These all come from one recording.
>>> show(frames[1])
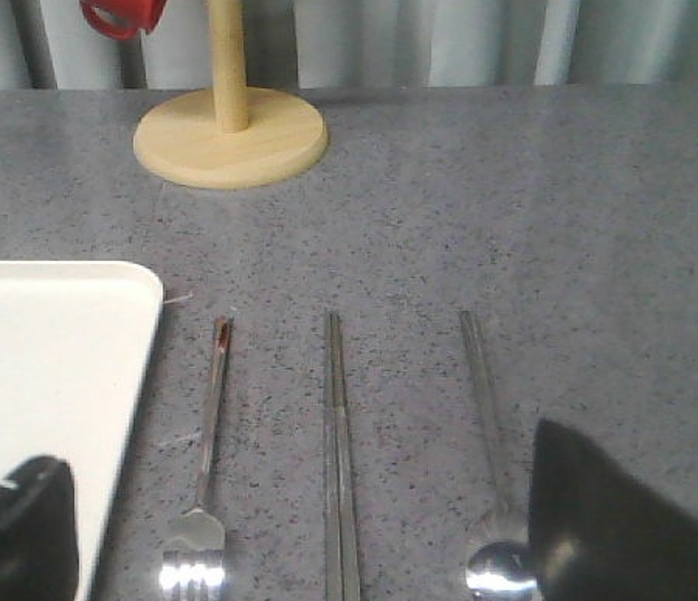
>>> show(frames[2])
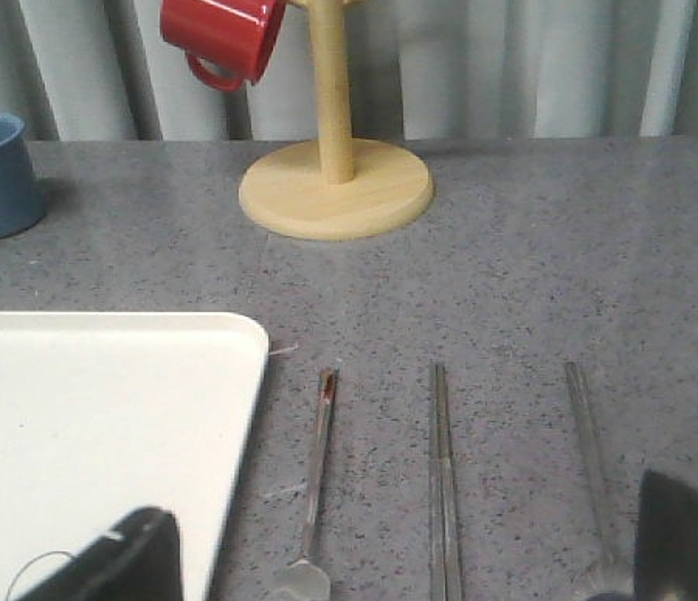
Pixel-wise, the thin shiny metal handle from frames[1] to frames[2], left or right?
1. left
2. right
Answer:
2. right
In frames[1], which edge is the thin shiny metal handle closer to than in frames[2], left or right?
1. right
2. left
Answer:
2. left
